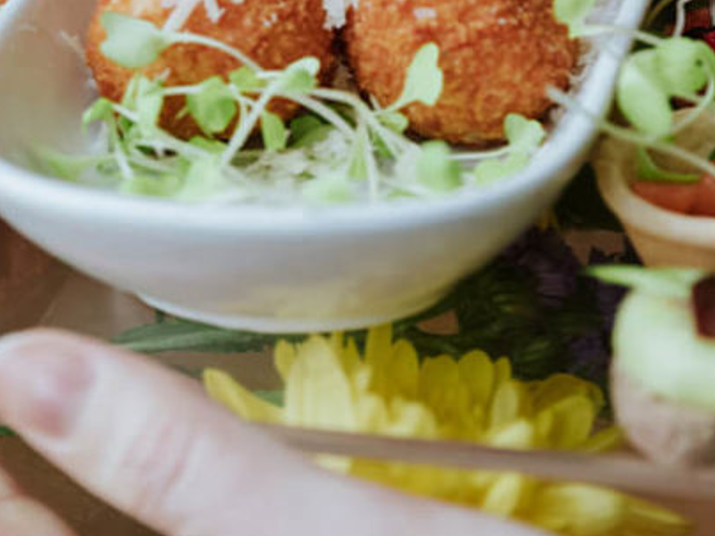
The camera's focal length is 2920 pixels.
More than 250mm between the camera and the golden fried ball at (220, 16)?
yes
The fried croquette at (459, 13) is how far from the camera, in millimetres? A rough figure will do. Use a full sentence.
From where the picture was taken, the fried croquette at (459, 13) is about 485mm away.
how far away is the golden fried ball at (220, 16) from the fried croquette at (459, 13)
I need it in millimetres. A rough figure will do. Use a full sentence.
The real-world distance between the fried croquette at (459, 13) and the golden fried ball at (220, 16) is approximately 40mm.
